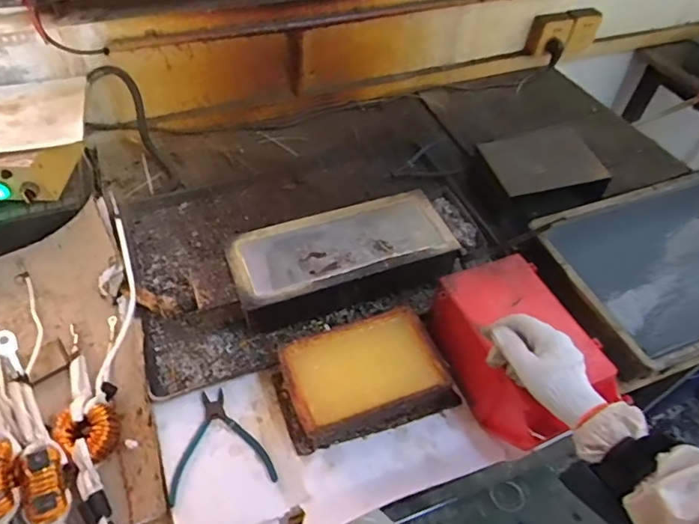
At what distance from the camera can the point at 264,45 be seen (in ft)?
3.402

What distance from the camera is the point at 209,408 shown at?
0.673 metres

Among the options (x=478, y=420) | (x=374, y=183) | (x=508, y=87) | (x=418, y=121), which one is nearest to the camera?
(x=478, y=420)

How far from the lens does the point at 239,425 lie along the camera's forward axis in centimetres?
65.9

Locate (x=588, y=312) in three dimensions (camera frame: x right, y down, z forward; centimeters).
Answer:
(35.4, 7.5, 74.4)

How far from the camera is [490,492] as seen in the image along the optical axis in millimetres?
1407

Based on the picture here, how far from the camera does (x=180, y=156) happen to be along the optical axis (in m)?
1.029

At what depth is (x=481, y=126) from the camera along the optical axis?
4.101ft

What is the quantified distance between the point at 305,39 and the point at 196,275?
596 millimetres

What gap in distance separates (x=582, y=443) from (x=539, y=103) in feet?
3.677

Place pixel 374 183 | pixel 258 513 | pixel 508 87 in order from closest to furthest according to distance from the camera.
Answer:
pixel 258 513 → pixel 374 183 → pixel 508 87

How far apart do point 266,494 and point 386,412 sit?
179mm

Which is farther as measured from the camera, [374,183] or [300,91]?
[300,91]

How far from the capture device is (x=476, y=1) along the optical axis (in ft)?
3.836

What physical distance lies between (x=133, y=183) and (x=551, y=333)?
0.810m

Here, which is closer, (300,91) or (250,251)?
(250,251)

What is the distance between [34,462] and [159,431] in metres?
0.141

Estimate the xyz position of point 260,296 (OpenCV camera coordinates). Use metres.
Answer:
(-0.125, 0.049, 0.698)

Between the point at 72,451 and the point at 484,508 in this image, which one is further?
the point at 484,508

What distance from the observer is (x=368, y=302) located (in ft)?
2.606

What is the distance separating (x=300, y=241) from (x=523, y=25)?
37.41 inches

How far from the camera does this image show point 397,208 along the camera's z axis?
0.825 metres

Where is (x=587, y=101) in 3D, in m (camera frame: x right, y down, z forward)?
(0.635, -0.429, 1.337)
